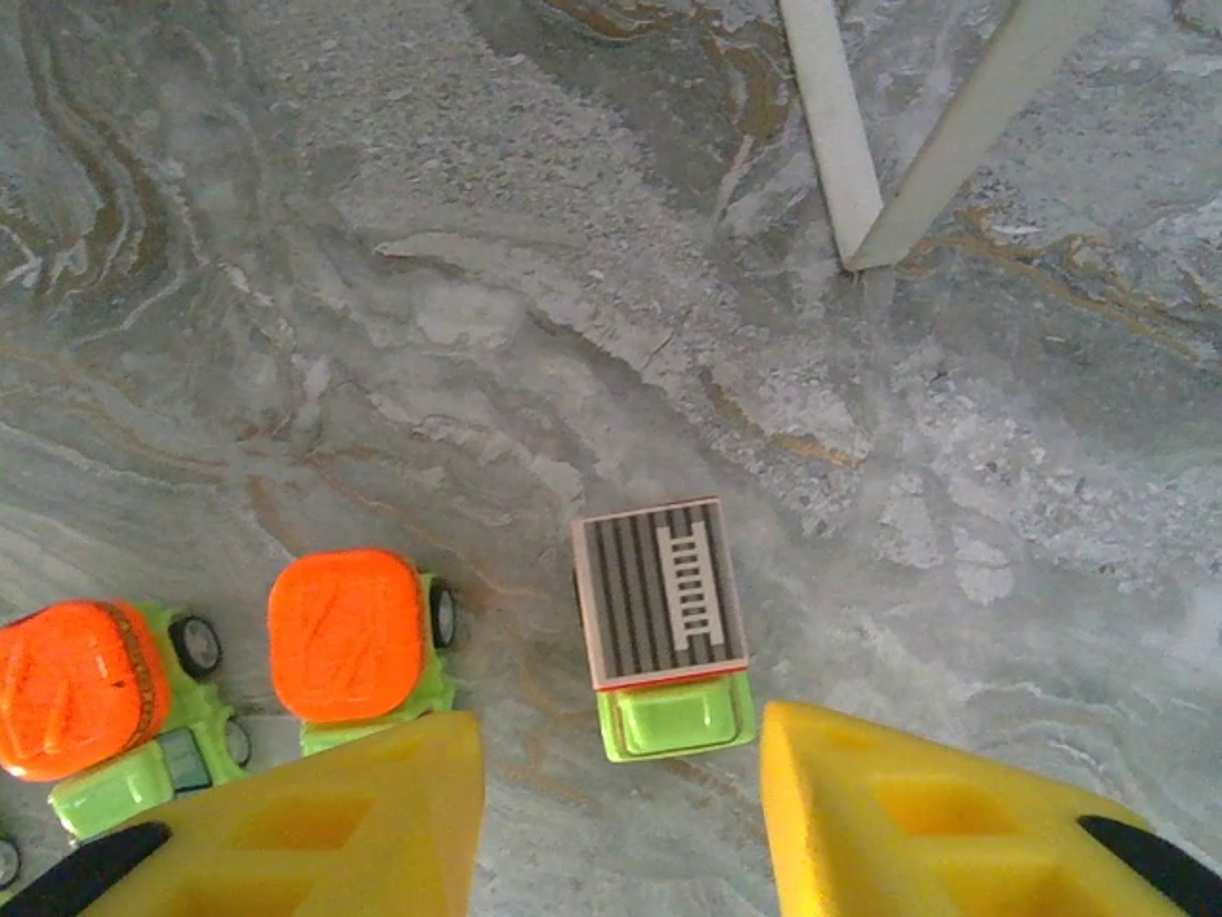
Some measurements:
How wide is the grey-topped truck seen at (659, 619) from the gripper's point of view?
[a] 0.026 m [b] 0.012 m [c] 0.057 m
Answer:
[a] 0.026 m
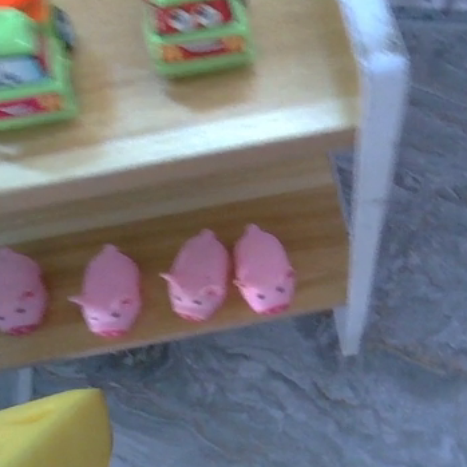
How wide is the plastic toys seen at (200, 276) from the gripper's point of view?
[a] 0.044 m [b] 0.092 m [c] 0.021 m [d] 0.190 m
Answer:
[a] 0.044 m
